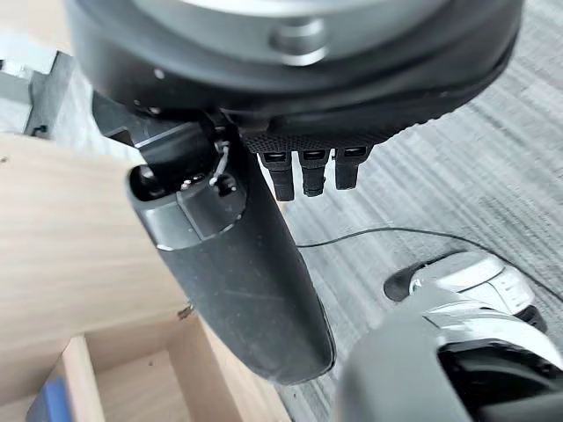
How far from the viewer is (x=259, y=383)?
0.697 meters

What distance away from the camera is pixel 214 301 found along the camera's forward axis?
0.071 metres

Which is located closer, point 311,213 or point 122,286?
point 122,286

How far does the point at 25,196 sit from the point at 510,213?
2.465ft

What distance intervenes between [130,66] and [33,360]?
0.680 metres

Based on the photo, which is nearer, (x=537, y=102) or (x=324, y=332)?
(x=324, y=332)

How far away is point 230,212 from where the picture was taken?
2.51 inches

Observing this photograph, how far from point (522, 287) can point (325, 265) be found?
0.387 metres

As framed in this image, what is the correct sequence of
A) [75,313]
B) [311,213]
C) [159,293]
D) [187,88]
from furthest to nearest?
1. [311,213]
2. [159,293]
3. [75,313]
4. [187,88]

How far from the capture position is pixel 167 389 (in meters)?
0.811

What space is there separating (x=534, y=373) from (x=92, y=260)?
520 millimetres

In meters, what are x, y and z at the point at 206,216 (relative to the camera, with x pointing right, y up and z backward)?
(-0.018, 0.001, -0.061)

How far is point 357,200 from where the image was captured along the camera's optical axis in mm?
661

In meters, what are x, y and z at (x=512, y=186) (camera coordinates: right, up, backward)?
(0.432, 0.061, -0.499)

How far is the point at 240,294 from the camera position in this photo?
0.070m

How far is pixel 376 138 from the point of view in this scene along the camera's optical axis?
0.234ft

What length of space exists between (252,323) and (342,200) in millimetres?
635

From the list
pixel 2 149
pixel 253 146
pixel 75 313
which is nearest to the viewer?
pixel 253 146

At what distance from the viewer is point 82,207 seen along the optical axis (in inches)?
14.12

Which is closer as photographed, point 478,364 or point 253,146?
point 253,146

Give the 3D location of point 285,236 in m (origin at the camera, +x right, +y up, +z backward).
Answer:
(0.001, -0.005, -0.079)

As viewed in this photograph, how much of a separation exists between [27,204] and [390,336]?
1.352ft

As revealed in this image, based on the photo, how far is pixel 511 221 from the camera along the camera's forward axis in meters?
0.495
